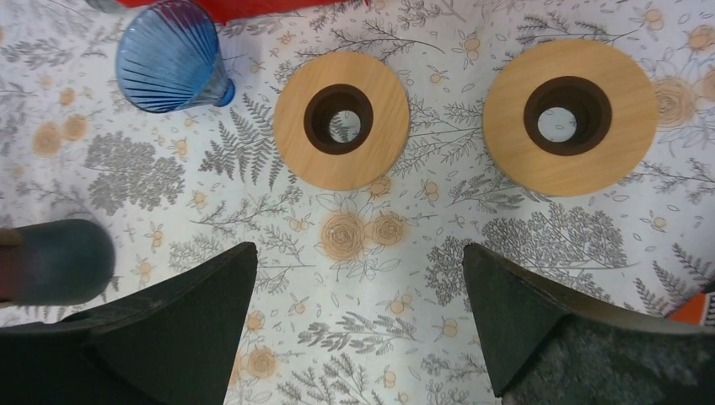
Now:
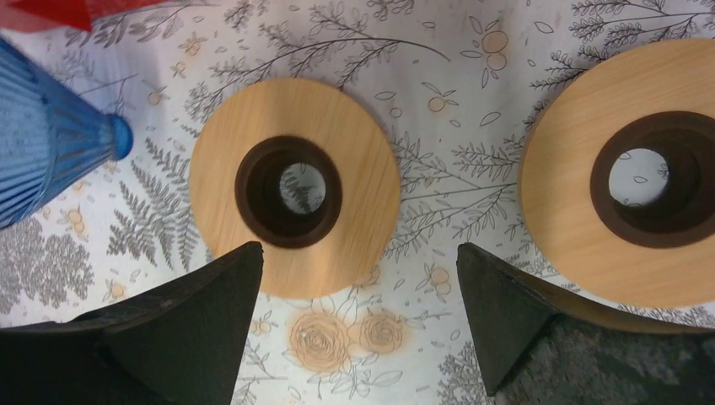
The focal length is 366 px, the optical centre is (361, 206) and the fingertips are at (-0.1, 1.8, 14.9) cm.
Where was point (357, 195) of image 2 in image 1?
[382, 120]
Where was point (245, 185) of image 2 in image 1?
[311, 114]
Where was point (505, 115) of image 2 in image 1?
[477, 85]
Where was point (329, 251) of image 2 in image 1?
[359, 158]
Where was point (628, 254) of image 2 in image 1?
[547, 159]
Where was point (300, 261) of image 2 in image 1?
[340, 163]
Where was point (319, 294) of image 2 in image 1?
[349, 188]
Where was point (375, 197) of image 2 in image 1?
[393, 123]
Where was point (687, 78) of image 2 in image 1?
[573, 58]
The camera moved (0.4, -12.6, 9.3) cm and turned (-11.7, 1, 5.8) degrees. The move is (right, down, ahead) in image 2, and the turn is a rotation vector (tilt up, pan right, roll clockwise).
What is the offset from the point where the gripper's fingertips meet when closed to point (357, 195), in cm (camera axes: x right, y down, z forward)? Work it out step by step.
Match in image 1: (382, 120)
Lens distortion: small
Without the rotation = (382, 120) rotated by (11.7, -1, -5.8) degrees = (363, 35)
Parallax in y = 35 − 195 = -160 px
Pixels from centre = 35 − 206 = -171 px
Depth = (focal length × move down − pixels from centre × move ahead) ÷ parallax = (366 × (-12.6) − (-171) × 9.3) ÷ (-160) = (-4611.6 − (-1590.3)) ÷ (-160) = -3021.3 ÷ (-160) = 18.9 cm
Right of the camera = (x − centre x) × depth ÷ focal length = (357 − 361) × 18.9 ÷ 366 = -0.2 cm
Down from the camera = (y − centre y) × depth ÷ focal length = (195 − 206) × 18.9 ÷ 366 = -0.6 cm
Offset = (right, down, depth) − fingertips = (-0.2, -0.6, 18.9) − (-0.1, 1.8, 14.9) = (-0.1, -2.4, 4.0) cm
Between the fingers? no
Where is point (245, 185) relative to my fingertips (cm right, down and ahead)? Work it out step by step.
Match in image 1: (311, 114)
Lens distortion: small
Without the rotation = (311, 114) rotated by (11.7, -1, -5.8) degrees = (287, 35)
Parallax in y = 35 − 185 = -150 px
Pixels from centre = 35 − 206 = -171 px
Depth = (focal length × move down − pixels from centre × move ahead) ÷ parallax = (366 × (-12.6) − (-171) × 9.3) ÷ (-150) = (-4611.6 − (-1590.3)) ÷ (-150) = -3021.3 ÷ (-150) = 20.1 cm
Right of the camera = (x − centre x) × depth ÷ focal length = (245 − 361) × 20.1 ÷ 366 = -6.4 cm
Down from the camera = (y − centre y) × depth ÷ focal length = (185 − 206) × 20.1 ÷ 366 = -1.2 cm
Offset = (right, down, depth) − fingertips = (-6.4, -1.2, 20.1) − (-0.1, 1.8, 14.9) = (-6.3, -3.0, 5.2) cm
Between the fingers? no
